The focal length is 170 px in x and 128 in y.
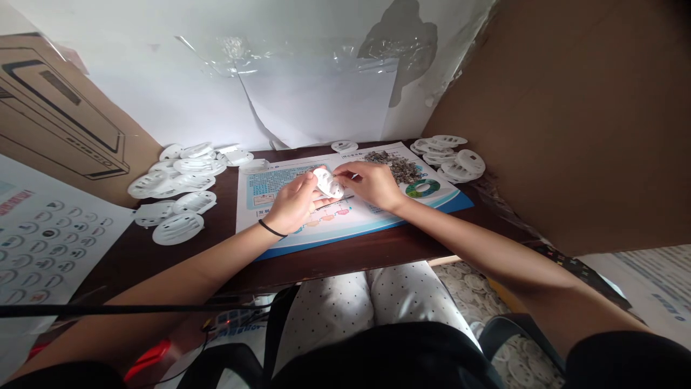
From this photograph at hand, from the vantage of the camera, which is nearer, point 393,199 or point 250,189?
point 393,199

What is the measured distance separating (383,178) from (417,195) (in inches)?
5.55

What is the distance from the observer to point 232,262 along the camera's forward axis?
0.208m

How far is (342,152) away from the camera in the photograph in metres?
0.438

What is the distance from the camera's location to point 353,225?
0.290 meters

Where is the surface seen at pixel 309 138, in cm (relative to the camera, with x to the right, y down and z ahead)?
(-9.2, -19.6, 44.8)

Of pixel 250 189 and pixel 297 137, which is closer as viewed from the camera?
pixel 250 189

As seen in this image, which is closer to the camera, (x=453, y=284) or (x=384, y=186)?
(x=384, y=186)

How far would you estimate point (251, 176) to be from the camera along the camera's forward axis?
37.7cm

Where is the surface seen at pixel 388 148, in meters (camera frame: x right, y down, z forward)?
(0.114, -0.165, 0.456)

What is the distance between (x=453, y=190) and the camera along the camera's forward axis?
0.347m

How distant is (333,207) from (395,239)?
127mm

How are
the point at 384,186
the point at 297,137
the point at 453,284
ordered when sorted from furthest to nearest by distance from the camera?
the point at 453,284 > the point at 297,137 > the point at 384,186

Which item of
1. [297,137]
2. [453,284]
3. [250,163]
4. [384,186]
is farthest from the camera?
[453,284]

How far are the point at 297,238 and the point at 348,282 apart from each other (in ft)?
0.752

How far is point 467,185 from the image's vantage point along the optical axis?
0.357 meters

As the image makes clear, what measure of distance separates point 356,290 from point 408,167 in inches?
15.40

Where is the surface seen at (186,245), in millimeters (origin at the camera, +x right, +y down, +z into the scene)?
(-240, 101, 260)

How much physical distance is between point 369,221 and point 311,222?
0.099 meters

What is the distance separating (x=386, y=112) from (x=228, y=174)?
413 mm

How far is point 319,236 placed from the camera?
27.4cm

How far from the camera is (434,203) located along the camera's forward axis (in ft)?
1.054

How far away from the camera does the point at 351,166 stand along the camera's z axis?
252mm
